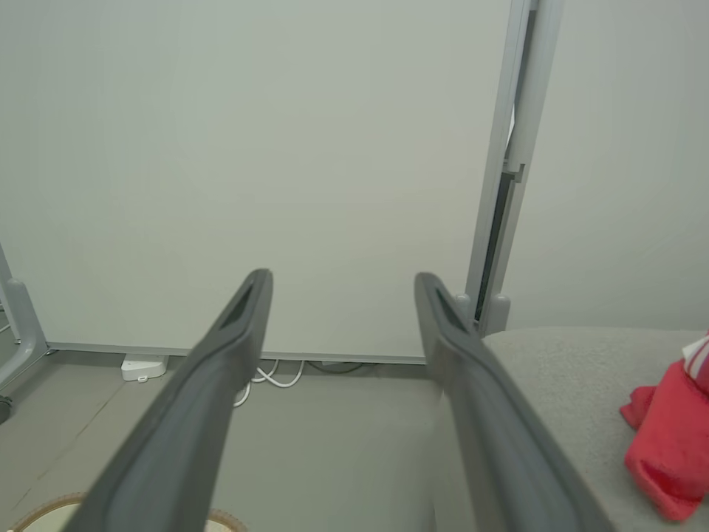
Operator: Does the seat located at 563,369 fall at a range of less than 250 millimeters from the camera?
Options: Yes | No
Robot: No
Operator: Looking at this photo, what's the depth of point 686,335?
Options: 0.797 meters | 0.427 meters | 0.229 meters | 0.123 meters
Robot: 0.427 meters
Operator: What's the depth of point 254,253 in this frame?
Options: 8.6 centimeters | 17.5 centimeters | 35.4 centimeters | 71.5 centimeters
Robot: 71.5 centimeters
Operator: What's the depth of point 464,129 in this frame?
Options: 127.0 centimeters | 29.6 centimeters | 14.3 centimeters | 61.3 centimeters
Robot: 61.3 centimeters
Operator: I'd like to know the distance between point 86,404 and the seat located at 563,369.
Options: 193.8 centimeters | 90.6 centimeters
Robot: 90.6 centimeters
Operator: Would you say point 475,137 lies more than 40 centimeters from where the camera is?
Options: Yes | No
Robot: Yes
